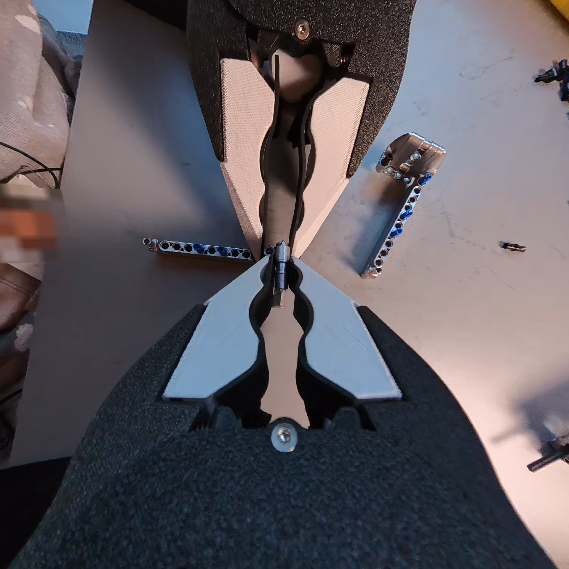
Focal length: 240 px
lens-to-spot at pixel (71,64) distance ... 207 millimeters
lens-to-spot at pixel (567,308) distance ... 196 millimeters
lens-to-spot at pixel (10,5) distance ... 162 millimeters
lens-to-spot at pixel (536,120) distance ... 211 millimeters
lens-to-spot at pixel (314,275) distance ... 117 millimeters
